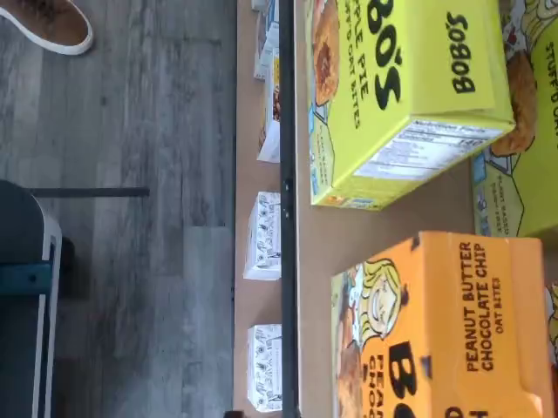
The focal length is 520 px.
How much distance separates the camera from the spot at pixel (x=134, y=227)?
Answer:
1046 mm.
Which is the far one, the spot at pixel (x=497, y=359) or the spot at pixel (x=223, y=90)?
Answer:
The spot at pixel (x=223, y=90).
Is the spot at pixel (x=308, y=256) farther from the camera than the spot at pixel (x=50, y=64), or is it the other way around?
Answer:
The spot at pixel (x=50, y=64).
Compute the depth of the spot at pixel (x=427, y=25) in camera coordinates.
Answer:
218 mm.
What distance is the spot at pixel (x=166, y=266) from the camera at?
Answer:
1037 mm.
